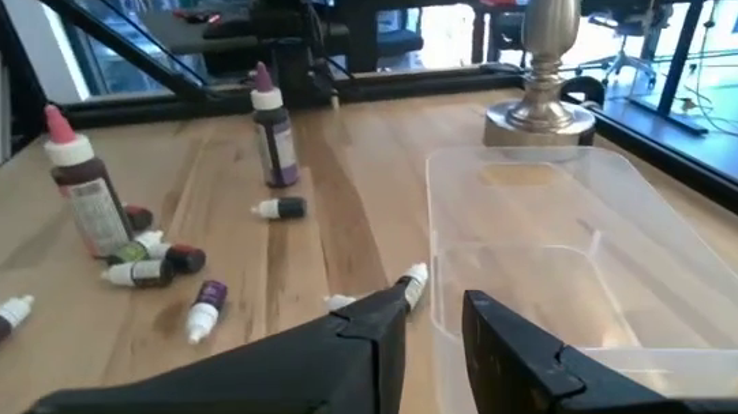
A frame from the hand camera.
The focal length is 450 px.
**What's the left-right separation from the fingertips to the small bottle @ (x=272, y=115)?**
Left by 12.9 cm

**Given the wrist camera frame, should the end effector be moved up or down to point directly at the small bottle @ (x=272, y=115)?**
Up

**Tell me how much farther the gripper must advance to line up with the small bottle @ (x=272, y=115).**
32.7 cm

